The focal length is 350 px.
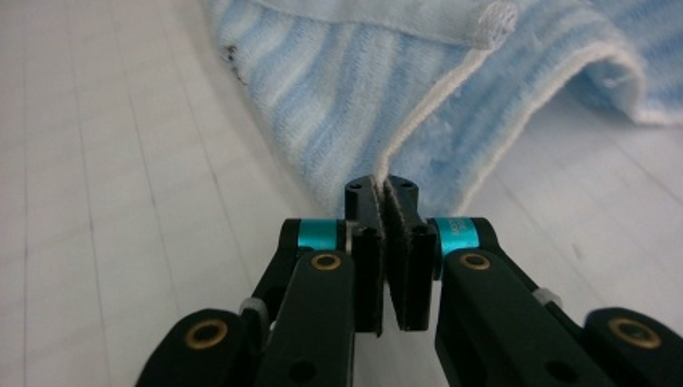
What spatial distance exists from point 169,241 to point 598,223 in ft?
0.678

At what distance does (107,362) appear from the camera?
0.481 ft

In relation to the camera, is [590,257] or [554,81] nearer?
[554,81]

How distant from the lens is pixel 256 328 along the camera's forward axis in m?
0.063

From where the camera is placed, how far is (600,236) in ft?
0.527

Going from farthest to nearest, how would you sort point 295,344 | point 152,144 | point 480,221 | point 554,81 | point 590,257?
point 152,144 → point 590,257 → point 554,81 → point 480,221 → point 295,344

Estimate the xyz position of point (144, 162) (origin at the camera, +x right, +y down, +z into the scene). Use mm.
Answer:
(-113, -18, 200)

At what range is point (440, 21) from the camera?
0.525 ft

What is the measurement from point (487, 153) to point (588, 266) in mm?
71

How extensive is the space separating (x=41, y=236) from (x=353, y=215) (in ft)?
0.578

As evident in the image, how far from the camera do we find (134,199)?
18.7cm

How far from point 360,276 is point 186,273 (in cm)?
11.4

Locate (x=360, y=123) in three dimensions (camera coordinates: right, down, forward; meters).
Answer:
(0.009, -0.033, 0.164)

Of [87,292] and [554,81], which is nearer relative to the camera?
[554,81]

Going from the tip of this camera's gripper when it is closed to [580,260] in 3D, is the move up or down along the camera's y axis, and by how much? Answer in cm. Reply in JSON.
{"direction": "down", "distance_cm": 2.4}

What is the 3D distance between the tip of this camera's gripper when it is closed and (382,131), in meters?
0.057

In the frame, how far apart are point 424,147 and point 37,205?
0.674 ft

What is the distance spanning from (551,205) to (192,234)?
178mm

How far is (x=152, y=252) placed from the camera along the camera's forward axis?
0.171 meters

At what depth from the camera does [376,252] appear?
0.080 m

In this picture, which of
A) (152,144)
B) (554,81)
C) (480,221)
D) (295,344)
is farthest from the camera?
(152,144)

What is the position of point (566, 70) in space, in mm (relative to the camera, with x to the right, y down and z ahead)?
(86, -47, 133)

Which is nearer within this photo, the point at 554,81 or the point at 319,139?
the point at 554,81

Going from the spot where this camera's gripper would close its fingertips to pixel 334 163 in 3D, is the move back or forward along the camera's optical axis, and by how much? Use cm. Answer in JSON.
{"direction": "forward", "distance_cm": 4.9}

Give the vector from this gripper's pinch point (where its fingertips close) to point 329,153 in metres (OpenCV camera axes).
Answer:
(-0.014, -0.025, 0.052)

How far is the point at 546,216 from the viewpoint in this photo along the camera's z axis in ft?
0.551

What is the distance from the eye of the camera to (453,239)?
0.083 meters
